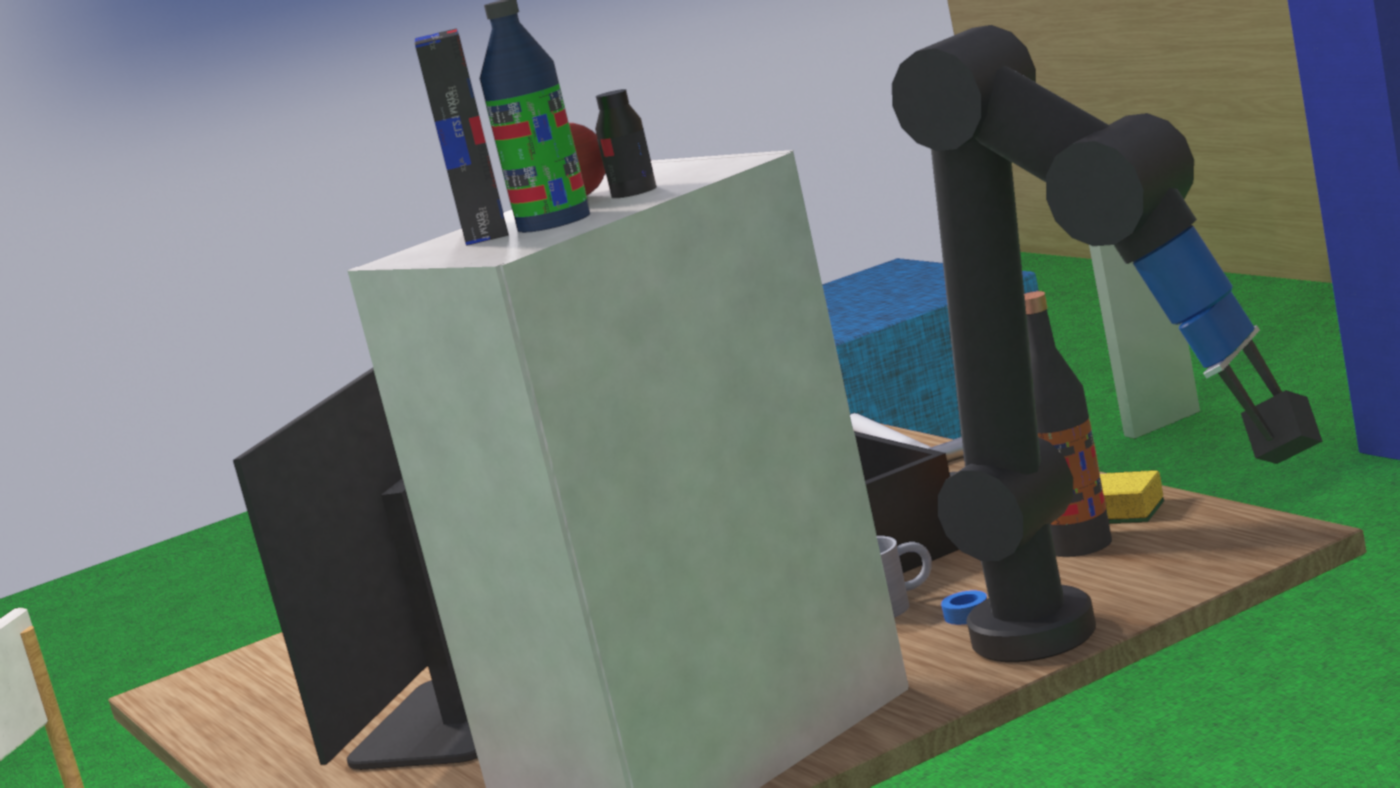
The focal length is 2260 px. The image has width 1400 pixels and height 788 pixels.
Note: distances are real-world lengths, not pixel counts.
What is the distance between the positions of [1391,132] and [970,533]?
298.5 centimetres

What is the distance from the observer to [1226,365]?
6.803ft

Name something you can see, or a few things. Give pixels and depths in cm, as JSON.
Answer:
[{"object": "block", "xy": [1284, 426], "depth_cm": 209.3}, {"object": "bottle", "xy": [1067, 436], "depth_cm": 253.7}]

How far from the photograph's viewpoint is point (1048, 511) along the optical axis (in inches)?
90.76

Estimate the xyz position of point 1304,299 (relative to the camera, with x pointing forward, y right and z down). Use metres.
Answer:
(6.761, 1.808, -0.283)

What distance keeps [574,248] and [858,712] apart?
23.20 inches

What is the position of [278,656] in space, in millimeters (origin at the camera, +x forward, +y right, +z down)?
(2868, -535, 333)

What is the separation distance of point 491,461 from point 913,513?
76.2 centimetres

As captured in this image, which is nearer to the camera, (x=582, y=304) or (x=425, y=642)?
(x=582, y=304)

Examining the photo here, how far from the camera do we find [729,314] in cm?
212.1

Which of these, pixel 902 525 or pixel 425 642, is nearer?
pixel 425 642

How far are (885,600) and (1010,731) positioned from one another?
2078 mm

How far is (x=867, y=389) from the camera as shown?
4.351 metres

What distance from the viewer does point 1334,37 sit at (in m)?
4.987

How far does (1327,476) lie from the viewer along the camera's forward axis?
5.238m

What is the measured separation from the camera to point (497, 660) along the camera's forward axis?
83.63 inches

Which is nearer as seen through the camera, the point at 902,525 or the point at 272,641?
the point at 902,525

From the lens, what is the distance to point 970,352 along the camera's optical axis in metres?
2.252
